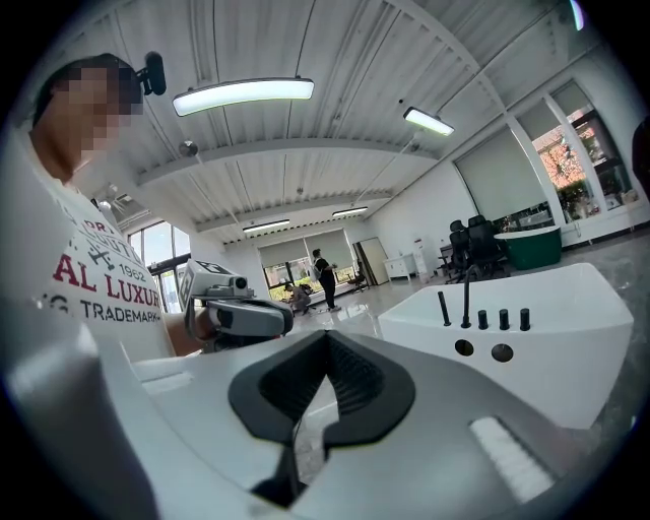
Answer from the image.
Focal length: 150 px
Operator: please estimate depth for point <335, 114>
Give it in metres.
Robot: 1.52 metres
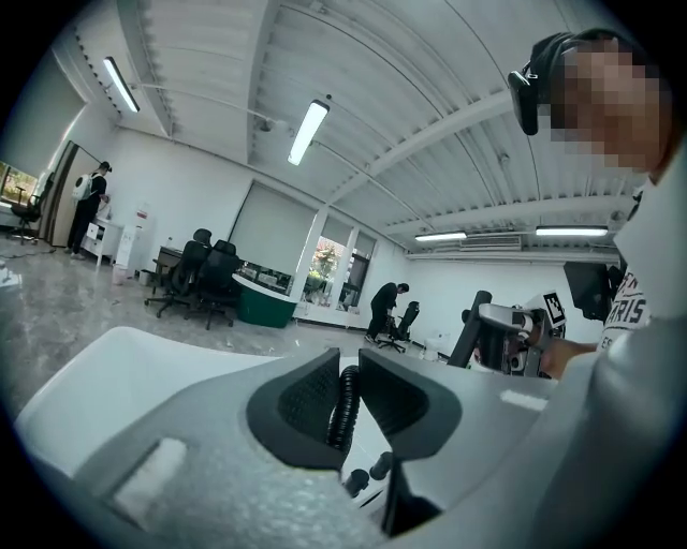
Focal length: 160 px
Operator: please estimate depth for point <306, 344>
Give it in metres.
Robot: 2.38 metres
